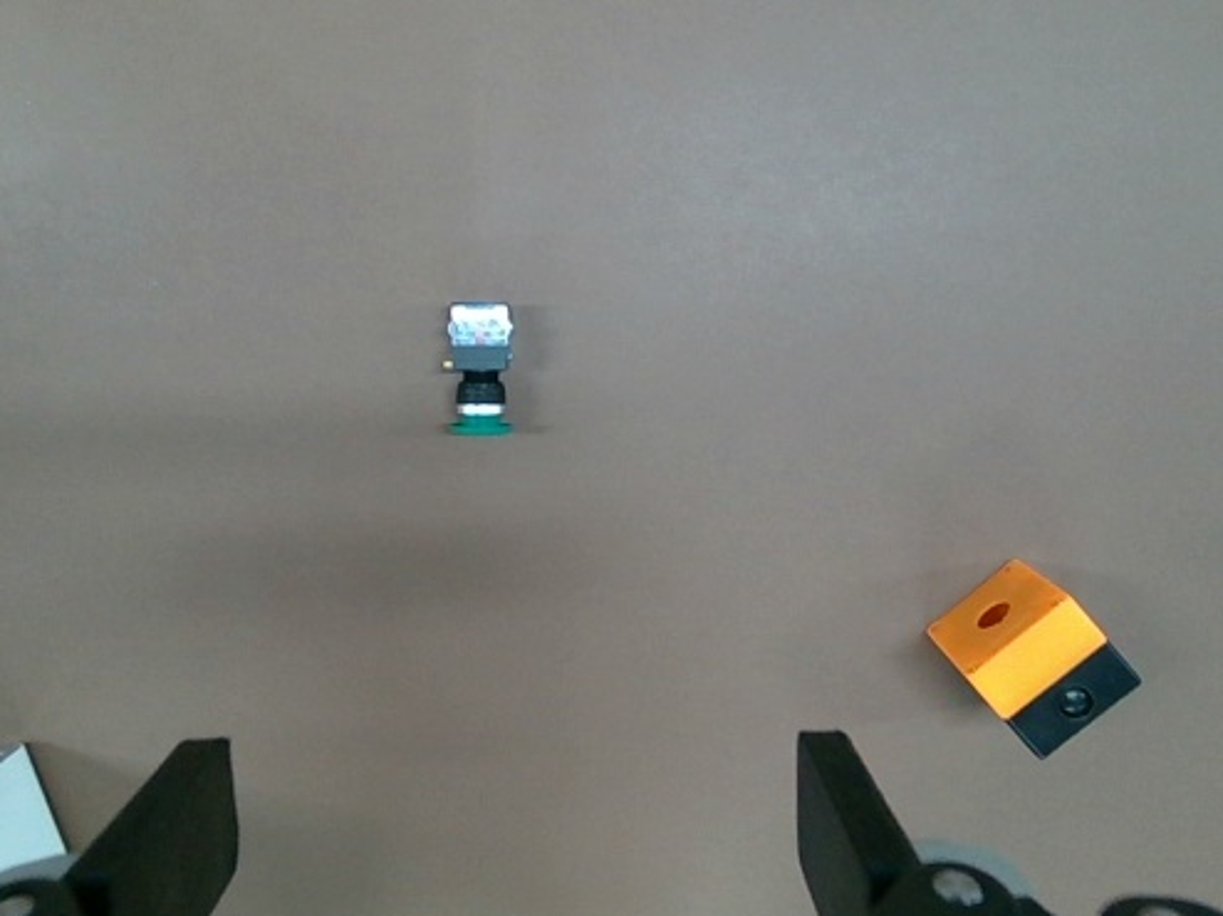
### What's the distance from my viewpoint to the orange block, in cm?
52.0 cm, roughly.

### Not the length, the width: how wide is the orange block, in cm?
My estimate is 7.1 cm.

